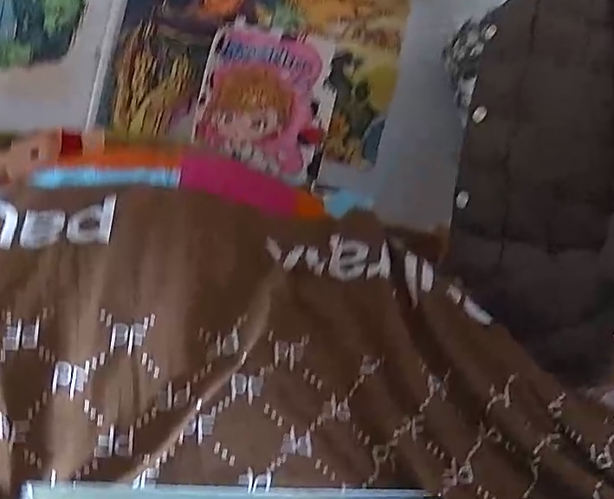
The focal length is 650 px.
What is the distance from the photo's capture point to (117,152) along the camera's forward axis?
2.724 feet

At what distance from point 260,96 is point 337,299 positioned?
1.789 ft

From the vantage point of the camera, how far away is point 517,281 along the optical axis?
2.978 ft

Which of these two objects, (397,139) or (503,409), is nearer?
(503,409)

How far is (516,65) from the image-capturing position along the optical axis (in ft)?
3.146

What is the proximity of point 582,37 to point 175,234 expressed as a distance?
674 millimetres

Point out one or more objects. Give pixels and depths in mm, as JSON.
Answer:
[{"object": "brown blanket", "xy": [107, 357], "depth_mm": 557}, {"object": "shallow box", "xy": [220, 493], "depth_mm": 467}]

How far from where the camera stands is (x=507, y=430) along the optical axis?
64.4 cm

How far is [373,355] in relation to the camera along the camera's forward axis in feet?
2.291

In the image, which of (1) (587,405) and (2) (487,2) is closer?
(1) (587,405)

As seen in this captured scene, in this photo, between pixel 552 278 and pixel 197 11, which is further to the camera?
pixel 197 11

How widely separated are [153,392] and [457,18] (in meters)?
1.020

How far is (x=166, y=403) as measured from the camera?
0.552 metres

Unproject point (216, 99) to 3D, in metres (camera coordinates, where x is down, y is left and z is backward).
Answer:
(-0.270, 0.155, -1.130)

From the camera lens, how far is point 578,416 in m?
0.643

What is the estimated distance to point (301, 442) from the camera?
59.0 centimetres

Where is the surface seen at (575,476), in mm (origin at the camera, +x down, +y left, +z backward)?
(213, -275, -580)

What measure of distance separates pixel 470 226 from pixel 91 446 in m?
0.699
